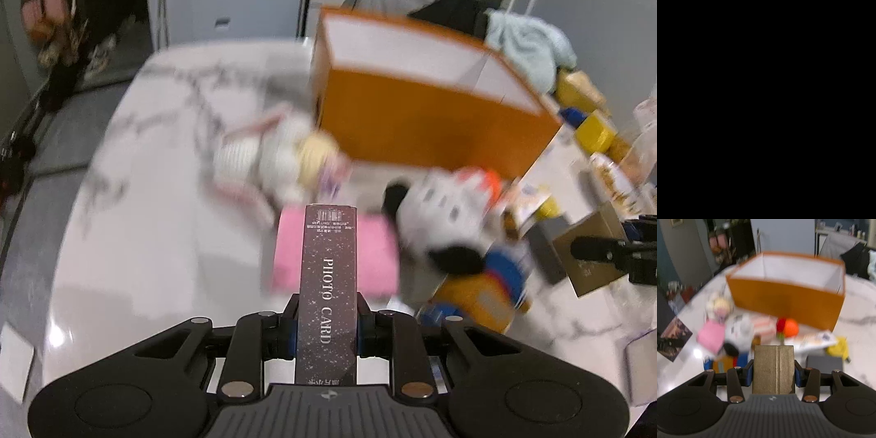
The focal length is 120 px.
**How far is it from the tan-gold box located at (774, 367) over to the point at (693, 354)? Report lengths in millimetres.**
282 millimetres

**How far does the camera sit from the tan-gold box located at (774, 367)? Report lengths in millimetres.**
114 millimetres

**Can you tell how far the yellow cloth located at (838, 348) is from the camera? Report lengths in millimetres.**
233 millimetres

